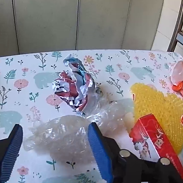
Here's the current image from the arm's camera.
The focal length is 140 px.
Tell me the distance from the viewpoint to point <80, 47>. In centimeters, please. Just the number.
102.3
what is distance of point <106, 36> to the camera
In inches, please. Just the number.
41.0
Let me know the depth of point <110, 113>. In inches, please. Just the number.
5.7
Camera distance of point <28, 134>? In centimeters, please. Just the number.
15.1
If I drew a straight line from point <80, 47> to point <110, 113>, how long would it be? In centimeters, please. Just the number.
94.9
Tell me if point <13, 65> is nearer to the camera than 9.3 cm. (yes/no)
No.
